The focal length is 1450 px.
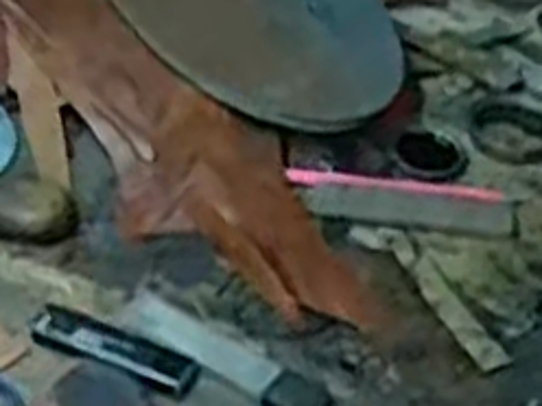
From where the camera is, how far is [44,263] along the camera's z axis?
75.7 cm

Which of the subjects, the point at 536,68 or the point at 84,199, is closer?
the point at 84,199

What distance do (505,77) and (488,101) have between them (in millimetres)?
25

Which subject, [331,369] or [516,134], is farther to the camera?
[516,134]

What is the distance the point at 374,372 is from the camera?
2.372 ft

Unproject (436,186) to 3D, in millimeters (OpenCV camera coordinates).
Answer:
(95, -10, 838)

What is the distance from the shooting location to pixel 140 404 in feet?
2.227

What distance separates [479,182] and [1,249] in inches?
11.29

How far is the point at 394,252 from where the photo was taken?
80.2 cm

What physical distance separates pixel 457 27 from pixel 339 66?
0.123 meters

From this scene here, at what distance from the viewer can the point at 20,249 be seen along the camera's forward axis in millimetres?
763

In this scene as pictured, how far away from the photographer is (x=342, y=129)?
0.834 metres

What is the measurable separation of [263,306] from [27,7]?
0.804 feet

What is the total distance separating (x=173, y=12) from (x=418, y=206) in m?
0.187

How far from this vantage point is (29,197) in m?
0.779

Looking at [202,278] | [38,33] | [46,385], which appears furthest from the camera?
[38,33]

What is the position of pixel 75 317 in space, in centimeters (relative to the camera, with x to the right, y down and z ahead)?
(-9.6, 5.6, 71.2)

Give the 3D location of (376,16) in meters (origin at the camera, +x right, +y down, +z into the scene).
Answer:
(0.065, -0.115, 0.890)

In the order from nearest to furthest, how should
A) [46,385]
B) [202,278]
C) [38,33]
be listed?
[46,385]
[202,278]
[38,33]

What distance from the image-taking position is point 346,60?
86.9 centimetres

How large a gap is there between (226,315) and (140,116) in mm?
137

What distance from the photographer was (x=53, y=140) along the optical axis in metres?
0.828
